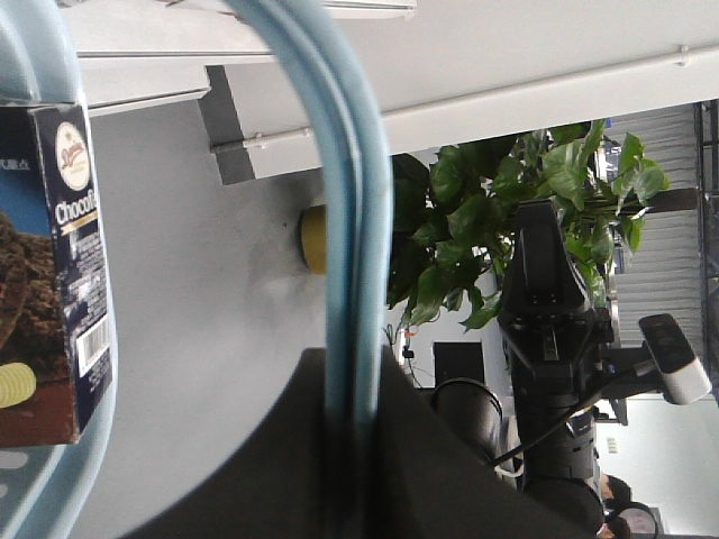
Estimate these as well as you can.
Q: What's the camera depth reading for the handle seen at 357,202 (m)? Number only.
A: 0.09
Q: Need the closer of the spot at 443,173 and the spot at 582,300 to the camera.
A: spot at 582,300
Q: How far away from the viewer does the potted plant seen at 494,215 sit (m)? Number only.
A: 1.72
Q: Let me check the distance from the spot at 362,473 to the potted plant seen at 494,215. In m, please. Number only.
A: 1.70
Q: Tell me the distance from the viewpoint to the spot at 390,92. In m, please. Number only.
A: 1.48
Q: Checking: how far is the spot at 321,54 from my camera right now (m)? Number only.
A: 0.08
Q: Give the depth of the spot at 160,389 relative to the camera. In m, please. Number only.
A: 1.32
